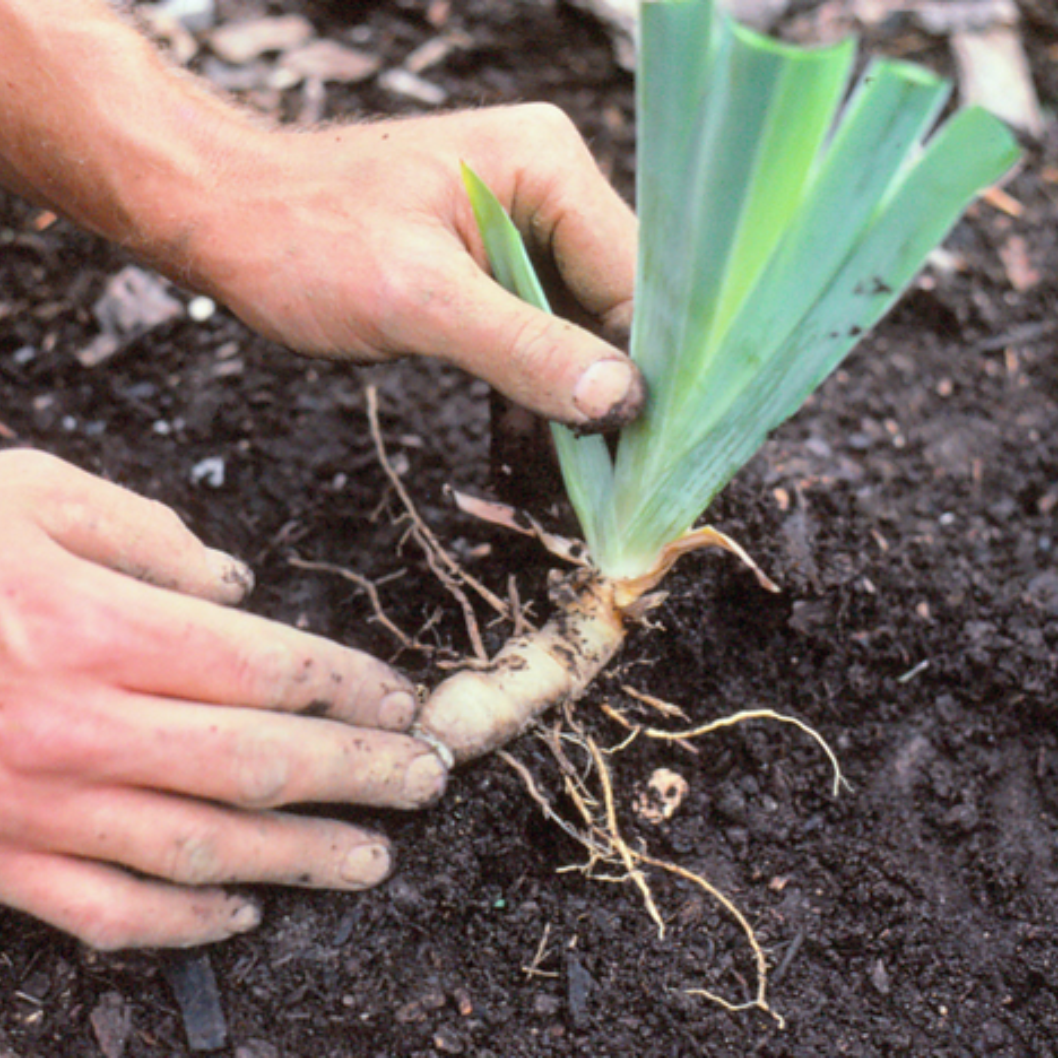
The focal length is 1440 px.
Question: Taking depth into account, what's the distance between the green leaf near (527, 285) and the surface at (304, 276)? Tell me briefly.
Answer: Around 0.057 meters.

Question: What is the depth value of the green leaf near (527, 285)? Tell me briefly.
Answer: That's 0.340 meters.

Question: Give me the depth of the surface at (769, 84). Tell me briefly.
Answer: 0.273 meters.

